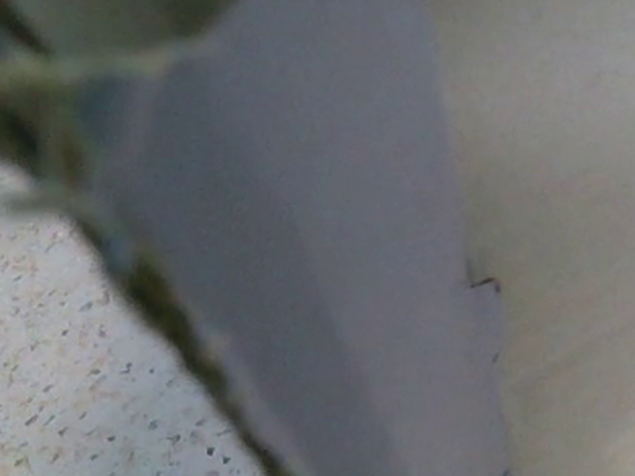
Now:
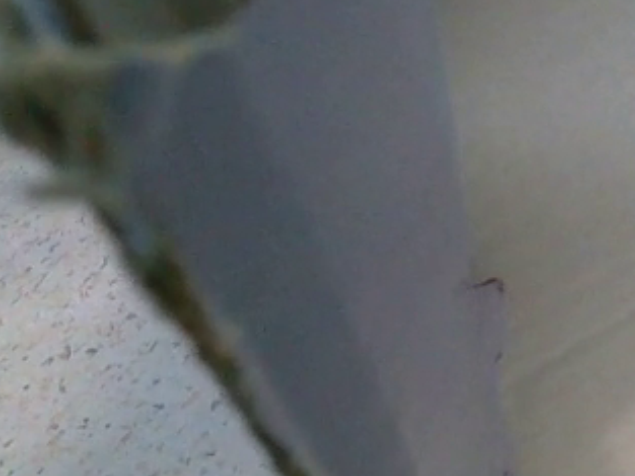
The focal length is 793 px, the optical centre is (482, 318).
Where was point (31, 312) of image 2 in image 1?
[66, 258]
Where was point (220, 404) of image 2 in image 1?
hidden
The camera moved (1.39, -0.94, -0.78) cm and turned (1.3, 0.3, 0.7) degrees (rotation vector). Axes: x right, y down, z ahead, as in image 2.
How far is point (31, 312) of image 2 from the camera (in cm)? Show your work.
Match in image 1: (66, 258)
Lens distortion: small
Without the rotation = (66, 258) rotated by (-1.3, -0.3, -0.7) degrees = (61, 281)
Parallax in y = 281 - 312 = -31 px
Pixels from centre = 281 - 318 = -37 px
Depth = (focal length * move down - pixels from centre * move ahead) / parallax = (793 * (-0.94) - (-37) * (-0.78)) / (-31) = (-745.42 - 28.86) / (-31) = -774.28 / (-31) = 25.0 cm
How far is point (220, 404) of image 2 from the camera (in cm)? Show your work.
Match in image 1: hidden, so can't triangulate
Depth ≈ 20.3 cm
